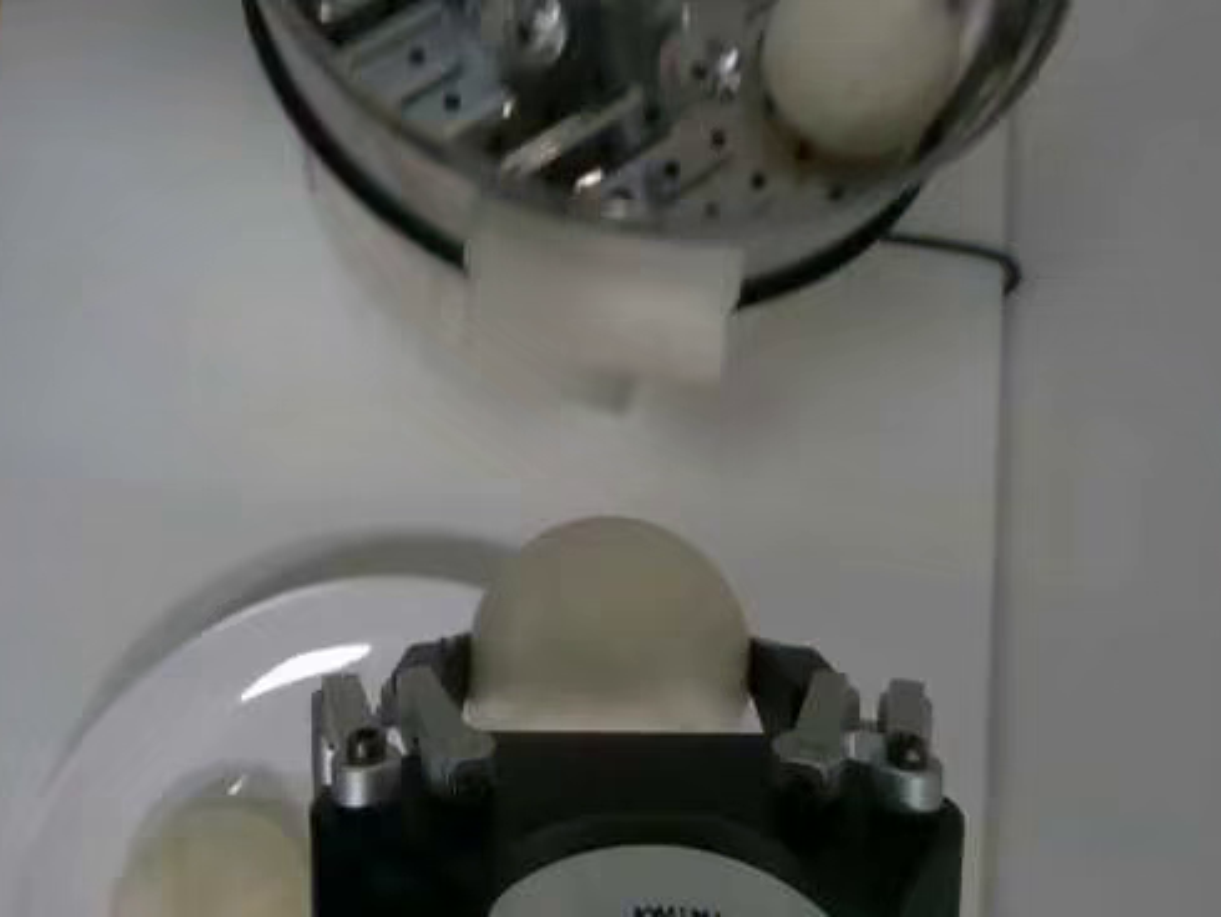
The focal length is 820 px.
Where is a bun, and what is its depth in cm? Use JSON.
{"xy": [604, 624], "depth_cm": 21.9}
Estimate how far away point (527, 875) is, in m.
0.126
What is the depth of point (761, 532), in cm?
44.7
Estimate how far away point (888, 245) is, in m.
0.494
